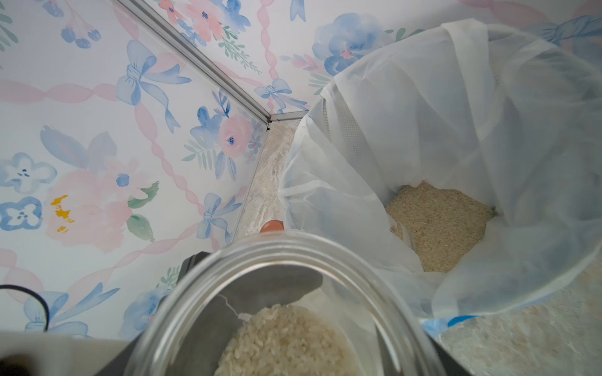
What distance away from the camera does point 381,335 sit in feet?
0.264

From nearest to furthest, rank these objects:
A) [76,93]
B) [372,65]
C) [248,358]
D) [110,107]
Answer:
1. [248,358]
2. [372,65]
3. [76,93]
4. [110,107]

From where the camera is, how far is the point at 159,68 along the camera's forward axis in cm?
55.4

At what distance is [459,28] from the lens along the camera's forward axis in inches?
7.03

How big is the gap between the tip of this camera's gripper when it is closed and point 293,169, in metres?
0.169

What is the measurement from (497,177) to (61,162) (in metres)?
0.724

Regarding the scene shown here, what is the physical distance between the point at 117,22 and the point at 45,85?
7.90 inches

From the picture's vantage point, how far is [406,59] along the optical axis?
0.202 meters

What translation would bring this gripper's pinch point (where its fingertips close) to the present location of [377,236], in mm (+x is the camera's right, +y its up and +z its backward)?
(119, -10, -186)

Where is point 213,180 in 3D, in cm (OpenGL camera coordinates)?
(-24.5, 2.5, -70.0)

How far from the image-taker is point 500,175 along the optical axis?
0.225m

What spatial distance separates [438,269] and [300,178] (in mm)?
293

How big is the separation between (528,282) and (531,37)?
158 mm

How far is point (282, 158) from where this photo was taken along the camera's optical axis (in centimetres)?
68.0

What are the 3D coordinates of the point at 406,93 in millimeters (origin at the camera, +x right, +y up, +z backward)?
(126, 94, -223)

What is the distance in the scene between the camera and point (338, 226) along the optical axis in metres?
0.250

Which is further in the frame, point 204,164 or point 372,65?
point 204,164

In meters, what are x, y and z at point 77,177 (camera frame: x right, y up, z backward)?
(-0.452, 0.022, -0.453)

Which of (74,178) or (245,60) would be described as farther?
(245,60)

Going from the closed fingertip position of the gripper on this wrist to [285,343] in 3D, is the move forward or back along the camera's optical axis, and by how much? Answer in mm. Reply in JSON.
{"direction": "back", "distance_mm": 19}

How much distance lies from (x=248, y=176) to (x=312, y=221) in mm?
602

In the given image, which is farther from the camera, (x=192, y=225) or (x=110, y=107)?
(x=192, y=225)

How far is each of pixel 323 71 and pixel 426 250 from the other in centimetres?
42.5

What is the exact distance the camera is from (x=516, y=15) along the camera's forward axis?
296mm

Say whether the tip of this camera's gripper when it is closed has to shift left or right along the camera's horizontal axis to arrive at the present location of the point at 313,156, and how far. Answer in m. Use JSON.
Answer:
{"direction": "right", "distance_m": 0.030}

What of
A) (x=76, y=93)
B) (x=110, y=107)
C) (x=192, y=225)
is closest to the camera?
(x=76, y=93)

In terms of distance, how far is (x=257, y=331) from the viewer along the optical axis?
0.283 ft
